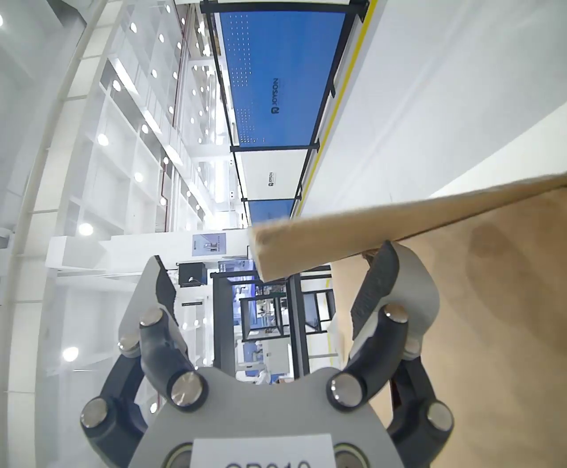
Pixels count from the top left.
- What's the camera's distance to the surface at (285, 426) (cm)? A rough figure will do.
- 5 centimeters
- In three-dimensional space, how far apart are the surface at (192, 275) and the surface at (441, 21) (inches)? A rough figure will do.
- 151 inches
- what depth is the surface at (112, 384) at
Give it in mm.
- 70 millimeters
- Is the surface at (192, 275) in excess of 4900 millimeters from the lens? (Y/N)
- N
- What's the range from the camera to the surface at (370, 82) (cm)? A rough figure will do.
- 149 centimeters
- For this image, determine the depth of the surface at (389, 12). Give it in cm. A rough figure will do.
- 117 centimeters
